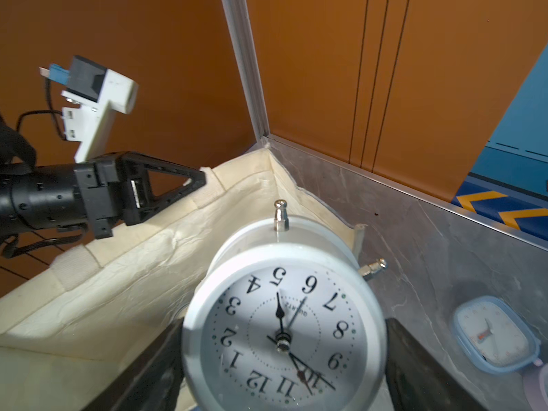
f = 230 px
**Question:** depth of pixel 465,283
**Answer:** 16.7 inches

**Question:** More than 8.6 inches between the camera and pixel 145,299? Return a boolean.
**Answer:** true

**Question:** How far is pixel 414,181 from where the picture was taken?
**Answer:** 22.9 inches

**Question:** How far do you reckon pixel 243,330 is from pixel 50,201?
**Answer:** 8.9 inches

